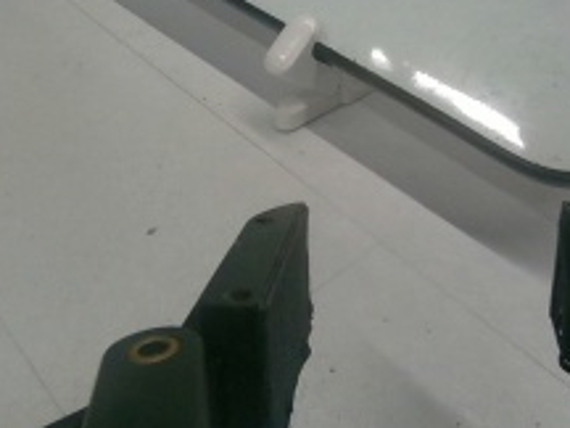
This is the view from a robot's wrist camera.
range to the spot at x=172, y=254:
0.177 m
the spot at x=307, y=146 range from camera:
0.205 m
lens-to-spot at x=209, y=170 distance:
0.200 m
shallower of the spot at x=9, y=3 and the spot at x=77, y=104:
The spot at x=77, y=104
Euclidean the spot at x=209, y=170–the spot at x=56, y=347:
0.072 m
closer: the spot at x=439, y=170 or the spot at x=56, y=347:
The spot at x=56, y=347
